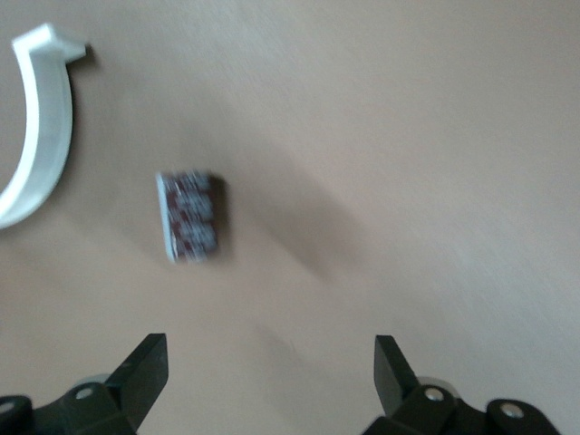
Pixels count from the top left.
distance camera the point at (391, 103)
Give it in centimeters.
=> 18.3 cm
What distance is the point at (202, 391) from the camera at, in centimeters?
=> 23.3 cm
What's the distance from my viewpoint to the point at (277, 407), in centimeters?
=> 22.8 cm
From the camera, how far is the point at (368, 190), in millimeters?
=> 193 mm
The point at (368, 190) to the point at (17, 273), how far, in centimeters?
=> 23.6 cm
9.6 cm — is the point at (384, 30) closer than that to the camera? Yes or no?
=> No
